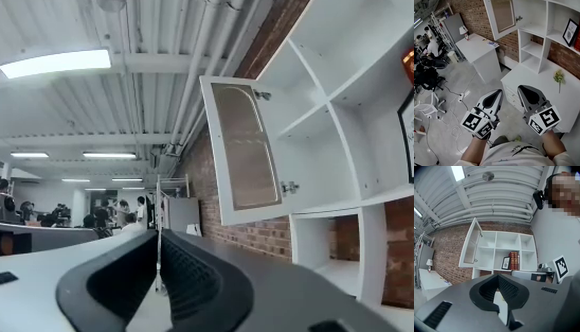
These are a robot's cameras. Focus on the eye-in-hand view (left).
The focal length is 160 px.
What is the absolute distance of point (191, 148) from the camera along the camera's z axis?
3171mm

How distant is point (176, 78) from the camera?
187.0 centimetres

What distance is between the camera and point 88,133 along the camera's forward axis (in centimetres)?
267.6

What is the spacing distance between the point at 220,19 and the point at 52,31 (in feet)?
5.116

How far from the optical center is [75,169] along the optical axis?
319.7 centimetres

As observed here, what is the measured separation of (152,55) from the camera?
4.635 ft

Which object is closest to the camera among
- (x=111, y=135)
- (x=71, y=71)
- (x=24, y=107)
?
(x=71, y=71)

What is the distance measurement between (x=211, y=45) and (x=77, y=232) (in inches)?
66.59

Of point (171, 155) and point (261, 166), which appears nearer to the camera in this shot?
point (261, 166)

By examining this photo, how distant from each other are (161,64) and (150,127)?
1.722 meters

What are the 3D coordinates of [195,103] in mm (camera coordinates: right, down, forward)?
(-122, -767, 1887)

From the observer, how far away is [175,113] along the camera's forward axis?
262.4cm

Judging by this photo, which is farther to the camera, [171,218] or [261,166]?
[171,218]

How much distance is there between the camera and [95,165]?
3.319m

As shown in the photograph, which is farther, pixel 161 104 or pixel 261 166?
pixel 161 104

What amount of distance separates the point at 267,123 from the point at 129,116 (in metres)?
2.435

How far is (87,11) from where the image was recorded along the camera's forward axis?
2.424ft

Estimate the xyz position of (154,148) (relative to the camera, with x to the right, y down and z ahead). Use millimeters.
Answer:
(-1227, -402, 3656)

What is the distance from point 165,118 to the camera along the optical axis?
8.935 feet

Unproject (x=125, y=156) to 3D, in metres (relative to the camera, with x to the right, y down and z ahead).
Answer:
(-1.768, -0.194, 3.177)

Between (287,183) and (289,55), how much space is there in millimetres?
550

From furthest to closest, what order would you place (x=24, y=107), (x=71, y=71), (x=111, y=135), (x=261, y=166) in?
(x=111, y=135) > (x=24, y=107) > (x=71, y=71) > (x=261, y=166)

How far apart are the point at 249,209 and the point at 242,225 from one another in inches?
40.72
